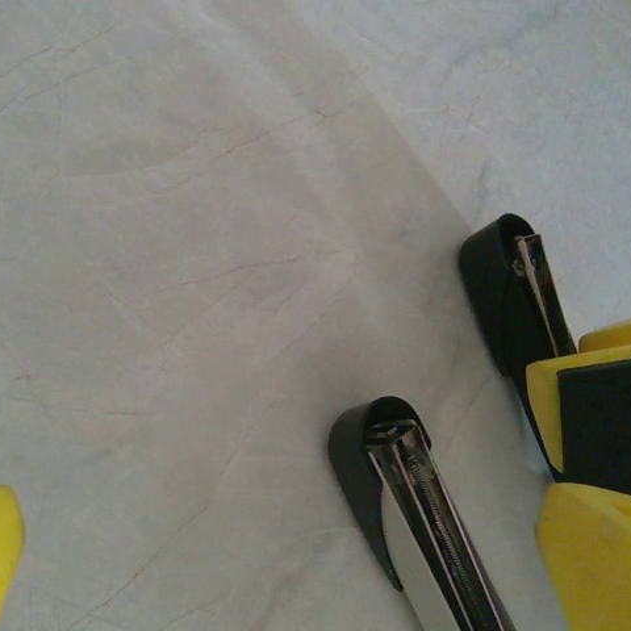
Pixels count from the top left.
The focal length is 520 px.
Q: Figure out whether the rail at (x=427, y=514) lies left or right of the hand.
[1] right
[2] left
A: 1
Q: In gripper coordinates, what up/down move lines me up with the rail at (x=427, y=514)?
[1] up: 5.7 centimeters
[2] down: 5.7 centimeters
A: 2
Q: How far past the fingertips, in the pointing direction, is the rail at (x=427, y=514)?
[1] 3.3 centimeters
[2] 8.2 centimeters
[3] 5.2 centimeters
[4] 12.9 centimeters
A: 3
